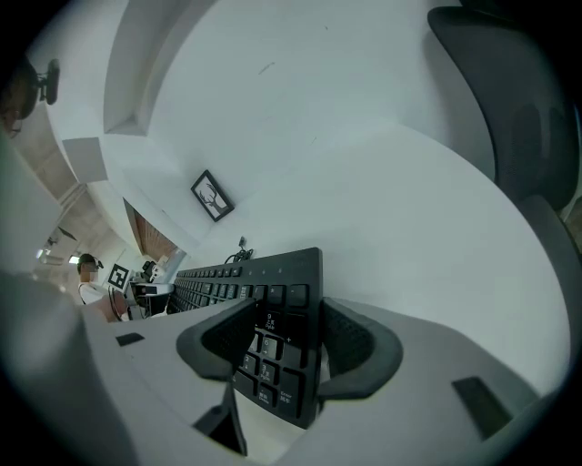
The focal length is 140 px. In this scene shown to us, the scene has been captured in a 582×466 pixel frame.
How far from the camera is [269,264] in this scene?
12.1 centimetres

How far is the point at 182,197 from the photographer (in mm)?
523

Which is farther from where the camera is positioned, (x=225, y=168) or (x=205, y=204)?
(x=205, y=204)

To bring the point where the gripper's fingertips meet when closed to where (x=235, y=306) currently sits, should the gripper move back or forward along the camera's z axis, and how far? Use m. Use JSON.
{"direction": "back", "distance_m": 0.022}

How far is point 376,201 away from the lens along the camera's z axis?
140 millimetres

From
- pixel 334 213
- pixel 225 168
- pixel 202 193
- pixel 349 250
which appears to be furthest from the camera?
pixel 202 193

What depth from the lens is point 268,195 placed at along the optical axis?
37.5 cm

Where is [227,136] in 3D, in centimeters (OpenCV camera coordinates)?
(-20.3, -30.1, 37.0)

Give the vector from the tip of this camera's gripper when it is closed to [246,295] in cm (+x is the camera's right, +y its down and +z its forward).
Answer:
(-3.4, 0.7, 1.0)

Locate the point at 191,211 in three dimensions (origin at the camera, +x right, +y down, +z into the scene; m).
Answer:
(-0.459, -0.086, 0.551)

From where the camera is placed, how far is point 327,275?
4.76 inches

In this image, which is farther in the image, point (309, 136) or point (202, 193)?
point (202, 193)

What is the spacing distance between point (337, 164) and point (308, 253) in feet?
0.729

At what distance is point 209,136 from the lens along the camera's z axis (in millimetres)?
374

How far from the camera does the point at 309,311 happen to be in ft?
0.300

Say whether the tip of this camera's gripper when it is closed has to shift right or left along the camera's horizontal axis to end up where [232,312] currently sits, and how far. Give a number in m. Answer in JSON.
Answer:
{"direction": "left", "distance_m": 0.030}

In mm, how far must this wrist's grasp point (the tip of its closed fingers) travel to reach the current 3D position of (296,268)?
25

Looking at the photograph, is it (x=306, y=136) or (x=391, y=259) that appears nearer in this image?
(x=391, y=259)

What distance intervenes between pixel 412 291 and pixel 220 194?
0.623m

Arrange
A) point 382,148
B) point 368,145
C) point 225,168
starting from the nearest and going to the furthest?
point 382,148 < point 368,145 < point 225,168

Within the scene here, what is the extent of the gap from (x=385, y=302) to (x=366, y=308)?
23mm

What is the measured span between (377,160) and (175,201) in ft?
2.363

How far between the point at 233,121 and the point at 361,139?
1.187 feet

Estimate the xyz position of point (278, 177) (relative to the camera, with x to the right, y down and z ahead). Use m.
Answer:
(-0.041, -0.176, 0.437)

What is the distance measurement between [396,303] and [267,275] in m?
0.104

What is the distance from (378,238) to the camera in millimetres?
115

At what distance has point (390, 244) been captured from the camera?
105 millimetres
